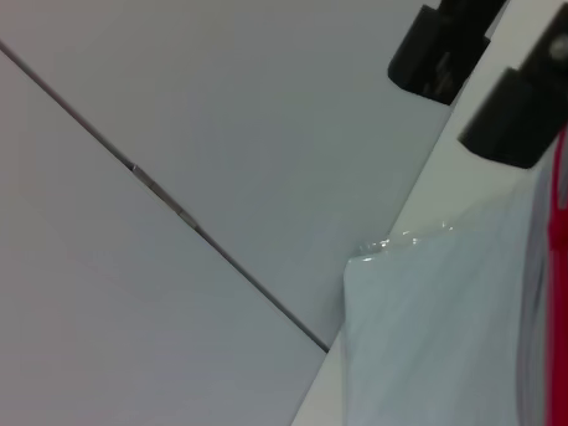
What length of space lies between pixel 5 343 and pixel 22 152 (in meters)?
0.084

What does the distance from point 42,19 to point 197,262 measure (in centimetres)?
13.8

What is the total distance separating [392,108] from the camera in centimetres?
49.8

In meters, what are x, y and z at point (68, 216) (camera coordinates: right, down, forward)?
(-0.099, 0.002, 0.352)

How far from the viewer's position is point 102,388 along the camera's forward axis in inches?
14.18

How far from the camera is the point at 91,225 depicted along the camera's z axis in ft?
1.177

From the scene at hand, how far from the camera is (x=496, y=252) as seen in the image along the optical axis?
416mm

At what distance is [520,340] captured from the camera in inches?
14.21

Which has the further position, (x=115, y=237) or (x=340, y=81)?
(x=340, y=81)

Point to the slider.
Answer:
(562,232)

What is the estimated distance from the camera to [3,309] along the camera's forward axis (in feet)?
1.090

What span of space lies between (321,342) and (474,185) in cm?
13.7

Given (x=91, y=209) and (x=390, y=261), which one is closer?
(x=91, y=209)

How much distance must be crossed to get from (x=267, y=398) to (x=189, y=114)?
16.3 centimetres

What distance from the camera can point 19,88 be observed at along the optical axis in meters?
0.339

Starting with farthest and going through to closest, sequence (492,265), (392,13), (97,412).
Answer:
(392,13), (492,265), (97,412)

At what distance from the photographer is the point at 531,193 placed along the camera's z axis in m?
0.426

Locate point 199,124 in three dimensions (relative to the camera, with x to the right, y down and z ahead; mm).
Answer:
(-44, -46, 397)
